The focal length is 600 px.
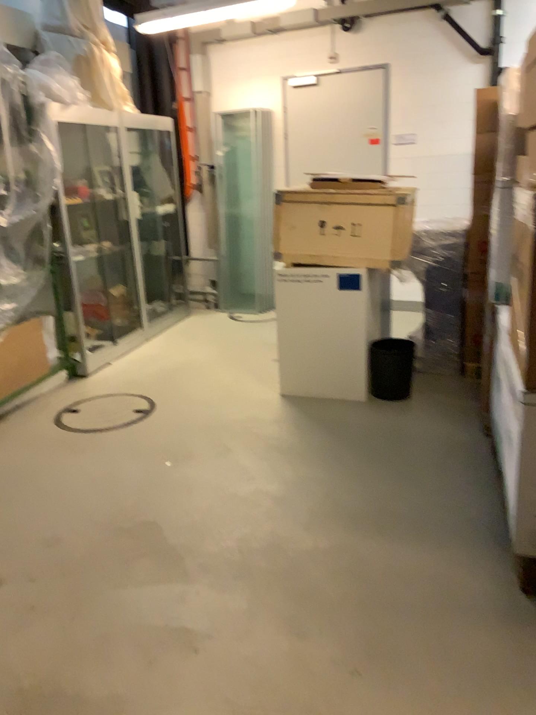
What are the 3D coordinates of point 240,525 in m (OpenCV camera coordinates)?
(-0.12, 0.77, 2.62)

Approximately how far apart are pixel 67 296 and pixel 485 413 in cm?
314

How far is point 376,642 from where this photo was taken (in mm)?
1947

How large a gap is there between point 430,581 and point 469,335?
2.26 metres

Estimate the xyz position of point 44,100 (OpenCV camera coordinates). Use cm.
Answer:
(-154, -172, 413)

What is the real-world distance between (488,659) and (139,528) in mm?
1484

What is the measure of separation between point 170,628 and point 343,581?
652 millimetres

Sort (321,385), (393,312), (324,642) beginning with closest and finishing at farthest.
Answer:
(324,642) < (321,385) < (393,312)

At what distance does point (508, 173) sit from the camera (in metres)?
2.88

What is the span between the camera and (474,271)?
393 cm

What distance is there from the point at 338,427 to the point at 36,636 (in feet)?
6.61

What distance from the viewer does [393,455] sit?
3.18 m

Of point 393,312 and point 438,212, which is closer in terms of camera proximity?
point 438,212

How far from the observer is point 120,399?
162 inches

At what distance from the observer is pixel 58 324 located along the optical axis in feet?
15.0

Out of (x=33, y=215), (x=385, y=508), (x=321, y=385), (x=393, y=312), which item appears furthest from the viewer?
(x=393, y=312)

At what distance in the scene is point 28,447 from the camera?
11.5ft

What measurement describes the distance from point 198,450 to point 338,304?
1.28 metres

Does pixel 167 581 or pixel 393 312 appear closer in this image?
pixel 167 581

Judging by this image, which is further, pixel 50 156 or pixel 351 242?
pixel 50 156

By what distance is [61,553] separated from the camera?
2508 millimetres

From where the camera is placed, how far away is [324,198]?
3.66m

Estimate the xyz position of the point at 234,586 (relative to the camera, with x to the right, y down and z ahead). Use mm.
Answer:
(-121, 887, 2234)
